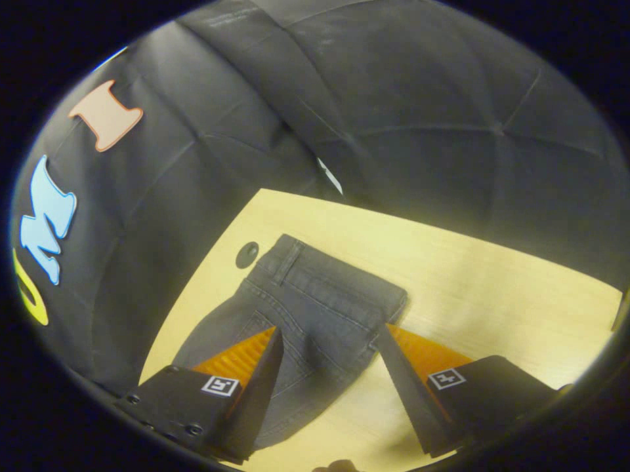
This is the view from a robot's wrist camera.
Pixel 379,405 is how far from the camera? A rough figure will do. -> It's about 13cm away.
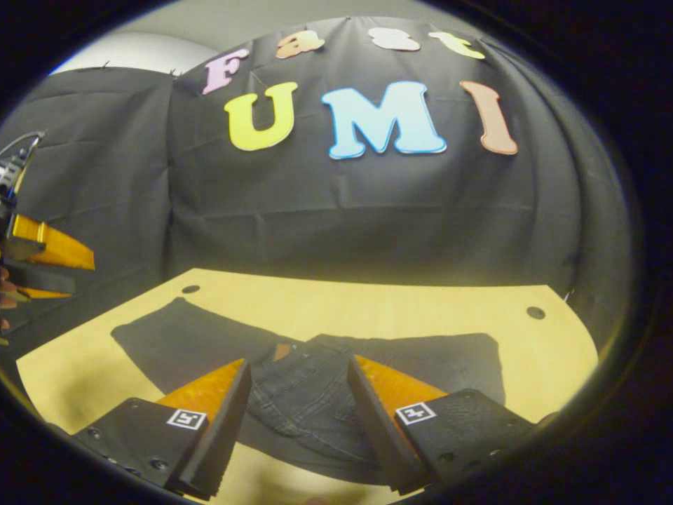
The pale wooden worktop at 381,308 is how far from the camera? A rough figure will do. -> It's about 48cm away.
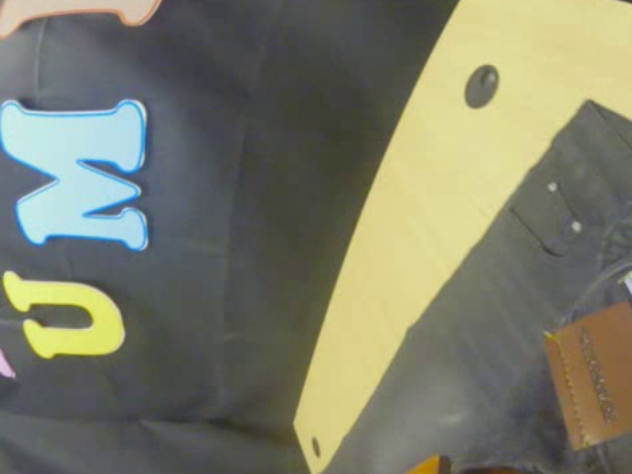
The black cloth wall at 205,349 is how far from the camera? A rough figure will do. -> It's about 112cm away.
